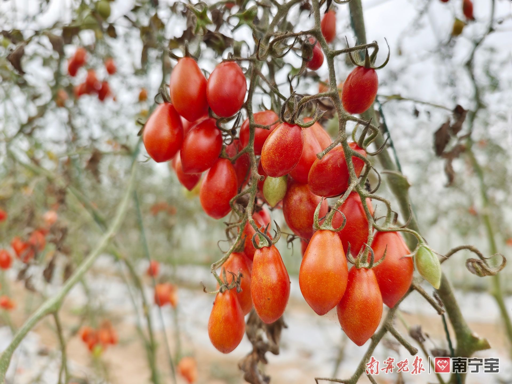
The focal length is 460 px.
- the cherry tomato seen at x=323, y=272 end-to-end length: 1.5in
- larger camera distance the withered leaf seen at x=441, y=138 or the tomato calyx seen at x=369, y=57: The withered leaf
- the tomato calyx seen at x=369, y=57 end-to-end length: 0.8in
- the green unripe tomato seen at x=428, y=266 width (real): 0.4in
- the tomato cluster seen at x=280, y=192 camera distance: 9.9in
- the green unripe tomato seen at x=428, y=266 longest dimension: 0.9in
